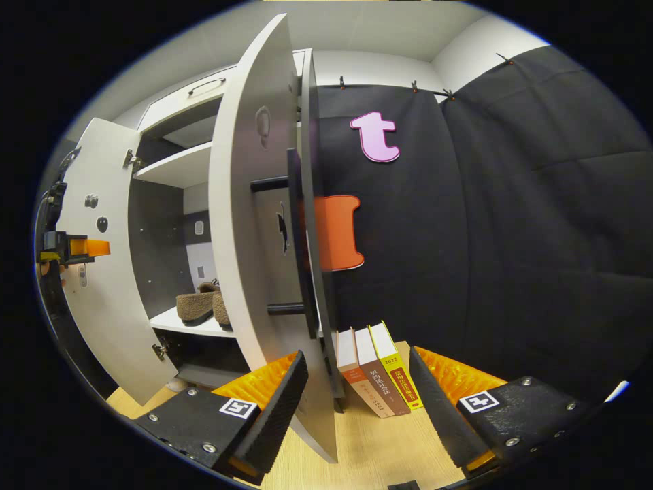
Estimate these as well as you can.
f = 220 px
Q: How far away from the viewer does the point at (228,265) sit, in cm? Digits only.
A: 12.1
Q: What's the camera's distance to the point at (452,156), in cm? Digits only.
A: 79.7
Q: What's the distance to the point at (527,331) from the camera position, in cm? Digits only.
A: 50.1
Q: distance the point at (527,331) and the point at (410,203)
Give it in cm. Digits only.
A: 77.9
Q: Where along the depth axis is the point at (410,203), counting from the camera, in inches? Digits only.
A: 32.0
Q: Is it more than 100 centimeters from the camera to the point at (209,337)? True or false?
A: false
